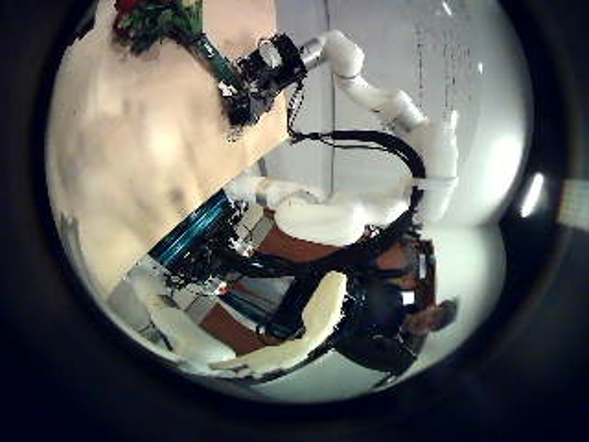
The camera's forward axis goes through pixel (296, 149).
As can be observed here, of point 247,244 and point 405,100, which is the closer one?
point 405,100

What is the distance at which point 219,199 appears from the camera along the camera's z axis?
0.407 metres

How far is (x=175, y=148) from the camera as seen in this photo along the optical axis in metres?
0.253

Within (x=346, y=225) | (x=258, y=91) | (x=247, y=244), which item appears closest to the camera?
(x=346, y=225)

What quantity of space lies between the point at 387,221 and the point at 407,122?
227 millimetres

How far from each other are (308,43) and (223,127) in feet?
1.031

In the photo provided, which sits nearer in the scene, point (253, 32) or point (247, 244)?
point (253, 32)

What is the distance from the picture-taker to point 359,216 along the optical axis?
23.1cm

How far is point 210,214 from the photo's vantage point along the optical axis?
0.380 metres

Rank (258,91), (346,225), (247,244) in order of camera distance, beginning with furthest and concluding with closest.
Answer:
1. (247,244)
2. (258,91)
3. (346,225)

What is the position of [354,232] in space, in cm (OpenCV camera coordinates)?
(10.5, 15.3, 22.0)

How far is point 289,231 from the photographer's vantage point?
258mm

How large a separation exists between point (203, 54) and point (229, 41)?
12.6 centimetres

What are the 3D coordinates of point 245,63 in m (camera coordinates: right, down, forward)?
(-0.120, -0.202, 0.286)

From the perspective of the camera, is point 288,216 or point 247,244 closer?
point 288,216

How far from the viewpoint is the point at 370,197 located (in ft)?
0.825

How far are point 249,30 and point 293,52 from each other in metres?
0.254

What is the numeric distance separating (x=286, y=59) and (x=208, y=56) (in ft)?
0.572

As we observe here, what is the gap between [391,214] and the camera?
226 millimetres

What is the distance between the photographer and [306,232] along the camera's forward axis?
0.801 feet

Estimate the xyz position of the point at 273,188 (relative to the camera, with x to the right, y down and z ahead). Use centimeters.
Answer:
(-6.4, 10.9, 37.2)

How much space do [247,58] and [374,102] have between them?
0.329 metres

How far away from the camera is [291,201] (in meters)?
0.272
